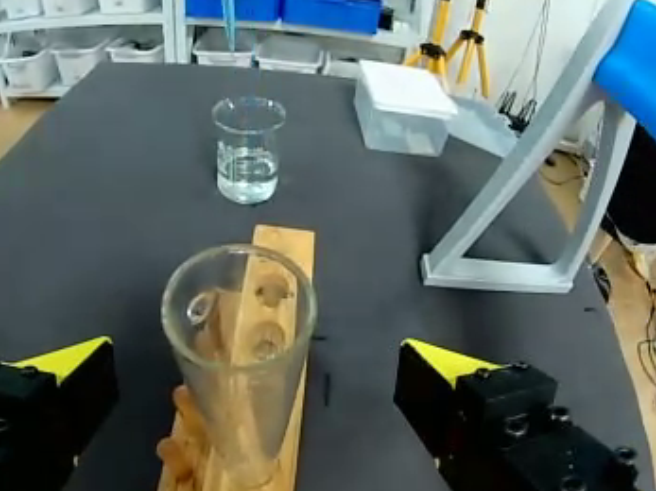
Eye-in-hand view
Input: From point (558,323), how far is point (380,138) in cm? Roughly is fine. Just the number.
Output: 28
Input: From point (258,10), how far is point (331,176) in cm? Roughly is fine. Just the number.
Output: 137
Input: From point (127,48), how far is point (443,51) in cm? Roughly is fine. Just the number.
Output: 149
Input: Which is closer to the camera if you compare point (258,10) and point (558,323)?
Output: point (558,323)
